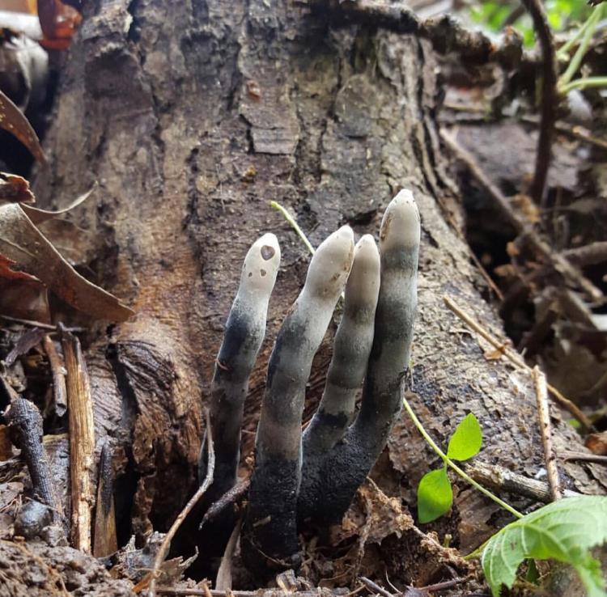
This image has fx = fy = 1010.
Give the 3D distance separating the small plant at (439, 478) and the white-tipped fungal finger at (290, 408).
3.7 cm.
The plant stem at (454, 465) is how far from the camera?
22.1 cm.
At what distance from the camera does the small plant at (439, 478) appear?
21.7 cm.
